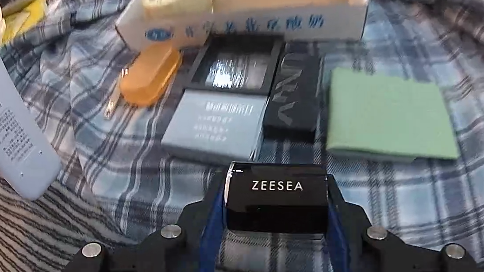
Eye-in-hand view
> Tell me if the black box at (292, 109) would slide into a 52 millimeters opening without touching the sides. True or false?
true
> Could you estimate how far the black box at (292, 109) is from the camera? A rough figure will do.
176 millimeters
